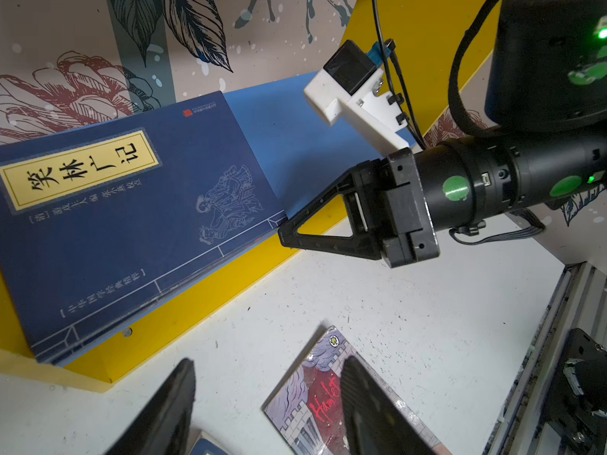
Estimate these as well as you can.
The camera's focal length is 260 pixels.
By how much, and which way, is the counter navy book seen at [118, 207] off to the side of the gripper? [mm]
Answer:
103 mm to the left or so.
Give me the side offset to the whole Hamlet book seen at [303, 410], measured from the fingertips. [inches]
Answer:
1.7 in to the right, approximately.
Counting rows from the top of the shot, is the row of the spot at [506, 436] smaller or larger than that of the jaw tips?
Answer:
The row number is larger for the spot at [506, 436].
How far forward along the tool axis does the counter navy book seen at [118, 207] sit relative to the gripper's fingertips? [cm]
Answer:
Roughly 10.7 cm ahead of the tips.
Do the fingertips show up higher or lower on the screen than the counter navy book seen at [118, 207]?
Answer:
The fingertips are lower in the shot.
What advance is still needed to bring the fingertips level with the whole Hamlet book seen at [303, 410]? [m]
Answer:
Still 0.111 m.
